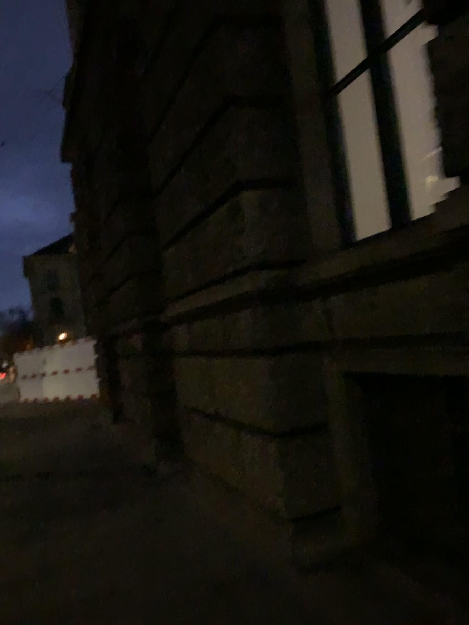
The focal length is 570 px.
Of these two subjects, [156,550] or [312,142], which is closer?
[312,142]

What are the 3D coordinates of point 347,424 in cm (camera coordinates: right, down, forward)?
(67, 66, 341)

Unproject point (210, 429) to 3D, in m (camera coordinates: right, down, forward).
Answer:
(-0.19, 0.93, 4.57)

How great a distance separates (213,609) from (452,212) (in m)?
2.37

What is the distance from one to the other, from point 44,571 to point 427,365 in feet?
9.74

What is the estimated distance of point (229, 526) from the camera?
13.9 ft

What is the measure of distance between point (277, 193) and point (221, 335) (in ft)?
3.54

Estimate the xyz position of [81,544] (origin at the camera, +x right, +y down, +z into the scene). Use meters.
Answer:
(-1.17, 1.78, 4.38)

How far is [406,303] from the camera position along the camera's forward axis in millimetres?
2609

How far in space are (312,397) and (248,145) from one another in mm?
1573

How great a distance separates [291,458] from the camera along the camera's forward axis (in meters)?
3.49

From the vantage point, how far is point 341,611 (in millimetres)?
2771

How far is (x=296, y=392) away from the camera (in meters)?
3.43

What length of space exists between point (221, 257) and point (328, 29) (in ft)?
5.36

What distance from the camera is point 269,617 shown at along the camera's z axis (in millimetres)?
2837

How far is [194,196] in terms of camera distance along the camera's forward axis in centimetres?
430

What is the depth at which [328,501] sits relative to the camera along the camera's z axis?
350 cm

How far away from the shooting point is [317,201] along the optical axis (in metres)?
3.57

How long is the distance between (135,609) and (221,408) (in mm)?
1497
